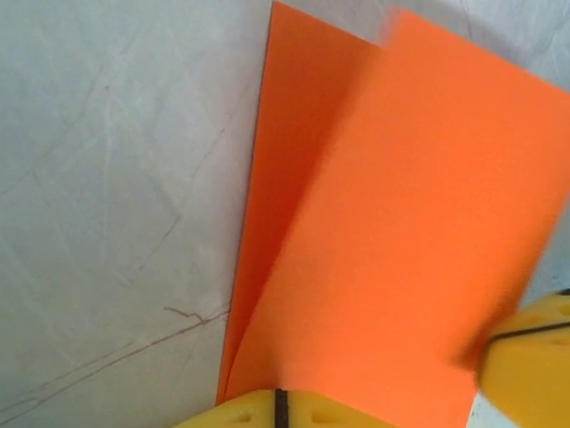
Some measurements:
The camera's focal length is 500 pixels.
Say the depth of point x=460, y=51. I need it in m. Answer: about 0.110 m
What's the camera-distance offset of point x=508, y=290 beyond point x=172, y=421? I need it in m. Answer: about 0.050 m
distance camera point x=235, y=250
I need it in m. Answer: about 0.081 m
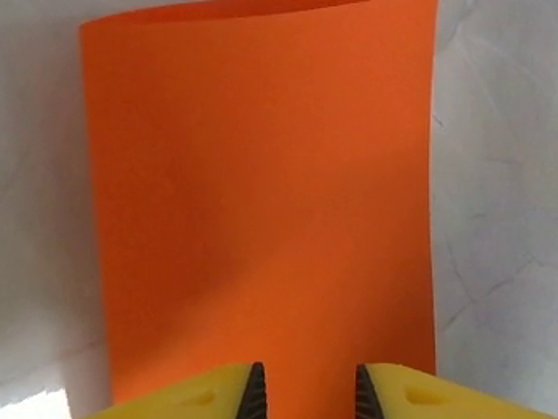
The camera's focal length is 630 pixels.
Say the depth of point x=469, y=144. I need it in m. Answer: about 0.174 m
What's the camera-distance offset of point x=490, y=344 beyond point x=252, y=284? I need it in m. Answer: about 0.072 m
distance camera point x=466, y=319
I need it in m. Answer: about 0.192 m
